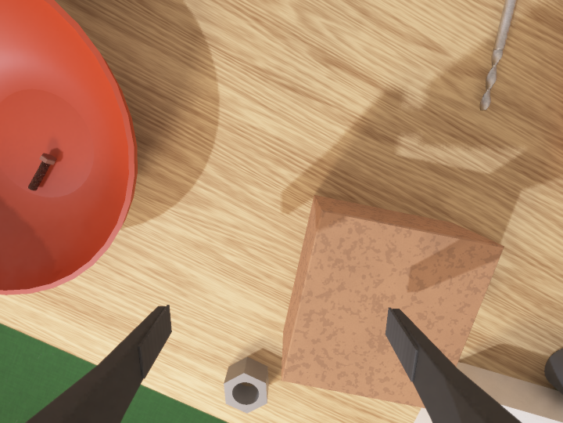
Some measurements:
Say whether the bowl at (66, 127) sits closer to the lens than the box at (374, 278) does. (yes/no)
No.
What's the depth of the nut at (245, 393) in this frame?
The depth of the nut at (245, 393) is 22.4 centimeters.
What's the distance from my viewpoint to the bolt at (41, 171)?
Along the camera's viewing axis, the bolt at (41, 171) is 18.6 centimeters out.
What margin of depth does the surface at (43, 345) have over the surface at (245, 163)?
The surface at (43, 345) sits deeper in the scene than the surface at (245, 163), by 98.4 centimeters.
whether the surface at (254, 219) is farther from the viewer than the surface at (18, 366)
(yes/no)
No.
Where along the depth axis is the surface at (184, 197), counting from the camera?
From the viewpoint of this photo, the surface at (184, 197) is 19.7 centimeters away.
What's the length of the vector from the bolt at (41, 171) to the bowl at (66, 127)?
The estimated distance from the bowl at (66, 127) to the bolt at (41, 171) is 3.4 centimeters.
Judge whether the surface at (237, 67) lies more than 33 centimeters away from the camera. (yes/no)
No.
